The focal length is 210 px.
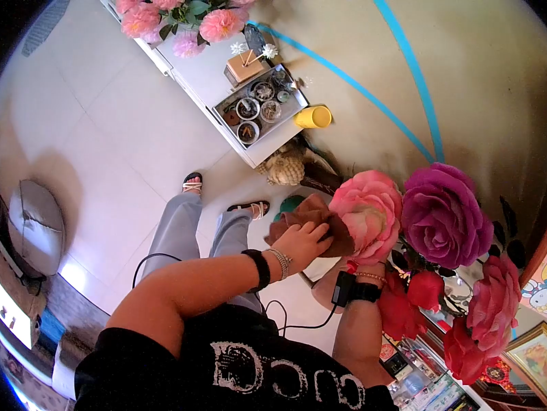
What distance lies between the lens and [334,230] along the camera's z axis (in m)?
0.418

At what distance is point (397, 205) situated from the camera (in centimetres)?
35.1

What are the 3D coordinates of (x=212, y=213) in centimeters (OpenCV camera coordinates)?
(-33.2, 4.3, 111.9)

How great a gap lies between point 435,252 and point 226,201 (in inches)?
40.35

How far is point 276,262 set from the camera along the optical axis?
34.0cm

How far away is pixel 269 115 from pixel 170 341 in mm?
759

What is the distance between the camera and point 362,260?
388 millimetres

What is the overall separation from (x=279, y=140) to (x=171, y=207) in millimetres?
546

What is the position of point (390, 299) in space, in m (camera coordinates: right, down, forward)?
(0.238, 0.189, 0.349)

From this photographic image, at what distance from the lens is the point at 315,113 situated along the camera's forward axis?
0.671m

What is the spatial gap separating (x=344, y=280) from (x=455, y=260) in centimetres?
22.1

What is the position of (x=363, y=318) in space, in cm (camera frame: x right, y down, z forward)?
(16.7, 21.0, 32.8)

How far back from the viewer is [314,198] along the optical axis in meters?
0.500

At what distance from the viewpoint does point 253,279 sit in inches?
12.11

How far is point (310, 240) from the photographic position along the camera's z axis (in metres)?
0.383

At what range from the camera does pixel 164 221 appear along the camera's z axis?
2.438ft

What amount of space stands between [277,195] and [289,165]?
0.308m

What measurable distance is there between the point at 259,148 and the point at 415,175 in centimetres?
61.3
